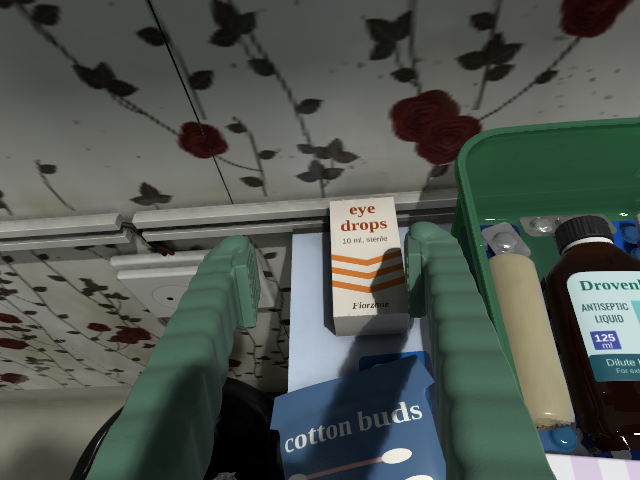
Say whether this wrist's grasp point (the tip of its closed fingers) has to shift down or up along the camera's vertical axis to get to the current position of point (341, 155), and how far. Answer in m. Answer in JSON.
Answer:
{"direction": "up", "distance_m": 0.070}

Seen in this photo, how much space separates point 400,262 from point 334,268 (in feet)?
0.13

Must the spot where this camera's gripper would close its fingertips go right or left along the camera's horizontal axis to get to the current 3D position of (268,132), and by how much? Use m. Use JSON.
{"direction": "left", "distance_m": 0.037}

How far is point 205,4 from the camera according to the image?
0.20 m

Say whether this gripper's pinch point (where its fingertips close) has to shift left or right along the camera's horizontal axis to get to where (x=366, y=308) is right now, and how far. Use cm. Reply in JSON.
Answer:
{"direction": "right", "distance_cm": 2.1}

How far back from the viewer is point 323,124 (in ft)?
0.83

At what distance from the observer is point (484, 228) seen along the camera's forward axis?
300 mm

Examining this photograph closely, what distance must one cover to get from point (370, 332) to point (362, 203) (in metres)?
0.09

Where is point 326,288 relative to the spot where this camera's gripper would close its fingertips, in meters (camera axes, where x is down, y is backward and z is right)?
(0.018, -0.056, -0.001)

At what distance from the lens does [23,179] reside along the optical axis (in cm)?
29.0

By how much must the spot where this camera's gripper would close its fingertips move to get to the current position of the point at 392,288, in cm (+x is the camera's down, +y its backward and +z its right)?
(1.4, -1.7, 3.7)

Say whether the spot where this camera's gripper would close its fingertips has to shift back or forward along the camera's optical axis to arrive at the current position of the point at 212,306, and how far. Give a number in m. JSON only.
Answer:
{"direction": "back", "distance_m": 0.071}

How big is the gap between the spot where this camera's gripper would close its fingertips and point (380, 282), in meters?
0.04

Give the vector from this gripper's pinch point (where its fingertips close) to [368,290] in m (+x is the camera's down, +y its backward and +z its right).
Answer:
(0.015, -0.018, 0.023)

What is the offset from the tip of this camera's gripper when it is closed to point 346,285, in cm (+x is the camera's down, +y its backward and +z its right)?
(1.3, -2.1, 1.0)

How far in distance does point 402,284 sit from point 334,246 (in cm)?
5.0

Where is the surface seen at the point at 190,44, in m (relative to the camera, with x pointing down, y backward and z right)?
(-0.098, -0.212, -0.065)

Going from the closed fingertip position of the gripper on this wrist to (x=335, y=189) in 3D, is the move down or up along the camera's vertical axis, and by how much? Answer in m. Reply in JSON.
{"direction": "up", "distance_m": 0.051}

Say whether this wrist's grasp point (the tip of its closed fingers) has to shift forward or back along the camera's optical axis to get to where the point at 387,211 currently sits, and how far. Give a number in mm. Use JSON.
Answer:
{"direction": "forward", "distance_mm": 50}

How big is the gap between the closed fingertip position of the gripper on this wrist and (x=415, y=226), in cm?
5.1
